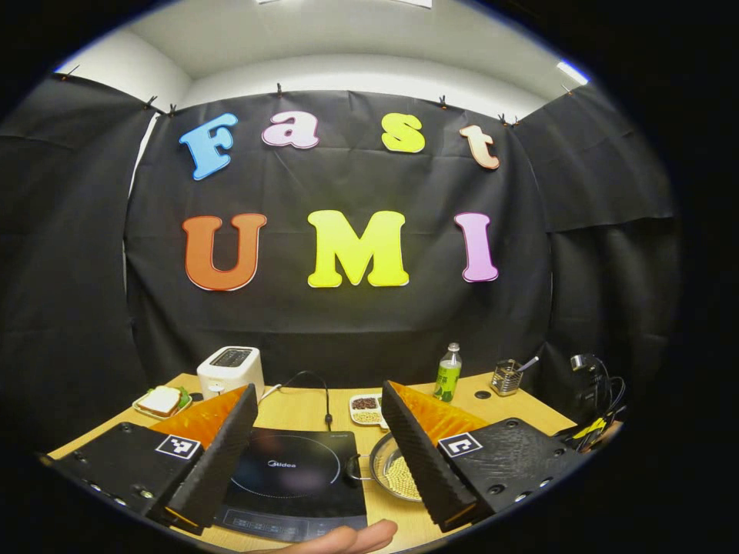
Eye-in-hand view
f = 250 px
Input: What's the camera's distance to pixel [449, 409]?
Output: Around 105 mm.
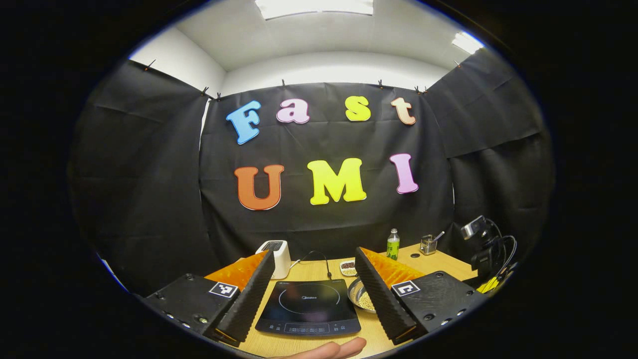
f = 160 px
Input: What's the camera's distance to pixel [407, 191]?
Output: Around 898 mm.
